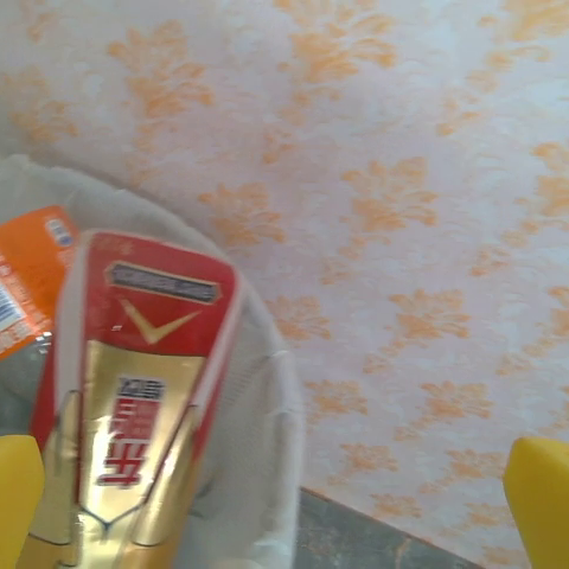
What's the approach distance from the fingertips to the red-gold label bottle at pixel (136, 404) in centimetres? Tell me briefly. It's 4.8 cm.
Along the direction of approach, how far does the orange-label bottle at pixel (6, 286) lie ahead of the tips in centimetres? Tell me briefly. 10.4 cm forward.
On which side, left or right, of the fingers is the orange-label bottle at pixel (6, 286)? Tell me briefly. Left, that's it.
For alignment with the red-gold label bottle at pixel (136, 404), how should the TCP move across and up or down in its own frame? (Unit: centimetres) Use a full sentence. It's 4.4 cm left and 2.8 cm down in the gripper's frame.
